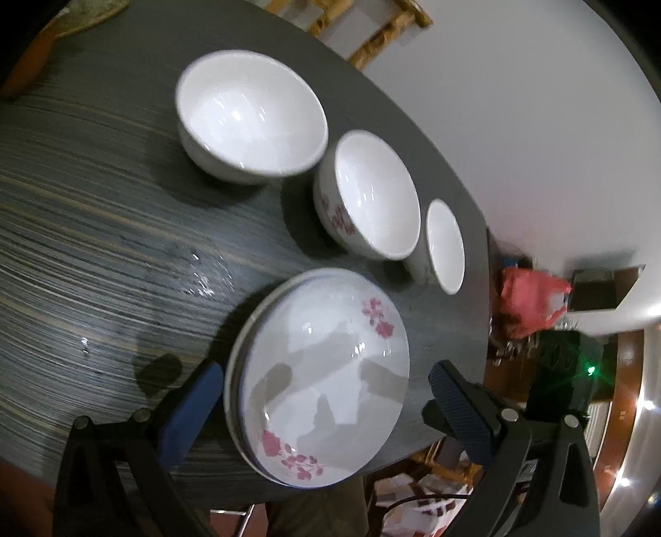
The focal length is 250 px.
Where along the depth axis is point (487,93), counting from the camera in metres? 0.417 m
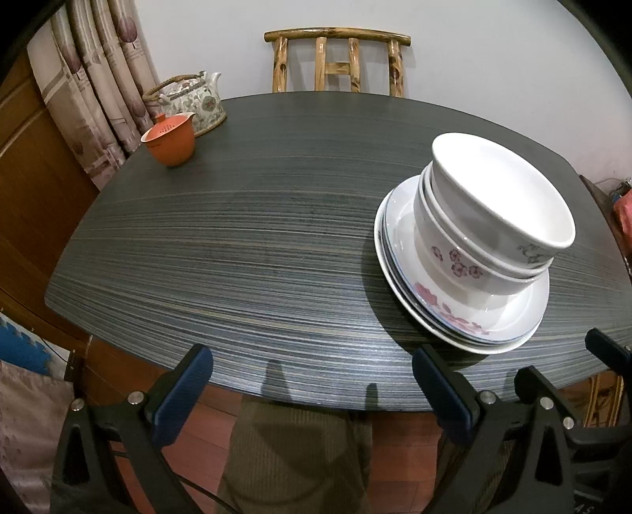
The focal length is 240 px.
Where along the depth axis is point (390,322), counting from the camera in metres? 0.184 m
